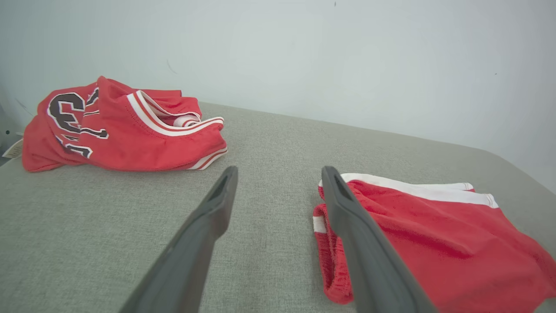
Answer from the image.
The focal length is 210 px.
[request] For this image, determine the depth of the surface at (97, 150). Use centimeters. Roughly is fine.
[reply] The depth is 22 centimeters.
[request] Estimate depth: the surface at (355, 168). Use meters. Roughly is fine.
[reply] 0.32 meters, roughly.
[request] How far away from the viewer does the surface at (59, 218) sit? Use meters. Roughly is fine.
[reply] Close to 0.19 meters.
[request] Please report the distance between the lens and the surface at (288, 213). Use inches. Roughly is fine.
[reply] Roughly 9 inches.
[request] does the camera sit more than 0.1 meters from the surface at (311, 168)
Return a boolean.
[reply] True
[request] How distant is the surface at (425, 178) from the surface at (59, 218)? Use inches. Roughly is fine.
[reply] approx 19 inches
